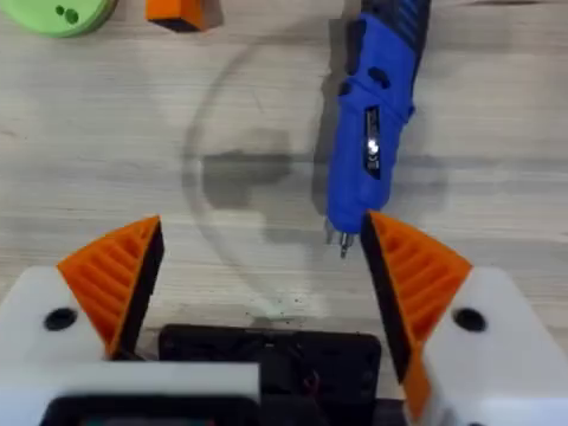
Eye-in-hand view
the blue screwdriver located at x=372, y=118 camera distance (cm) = 29.7
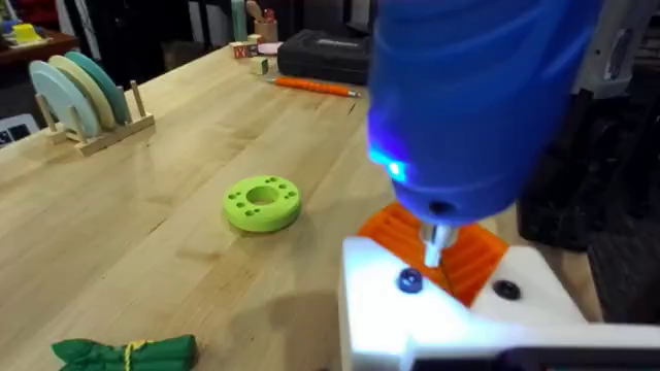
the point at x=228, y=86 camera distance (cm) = 76.1
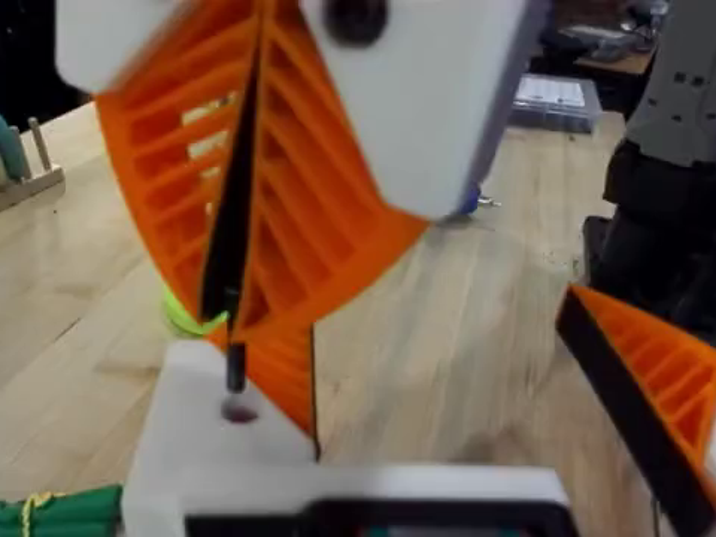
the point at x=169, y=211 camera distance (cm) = 13.5
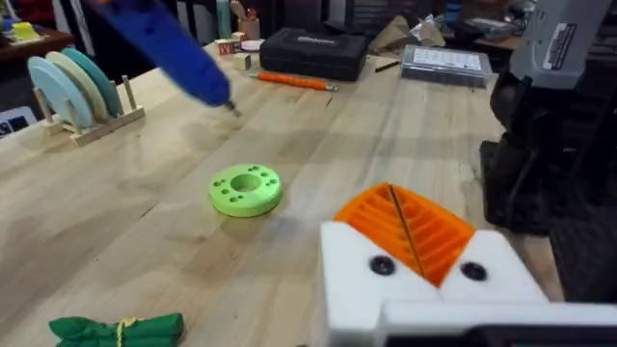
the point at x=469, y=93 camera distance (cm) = 75.1
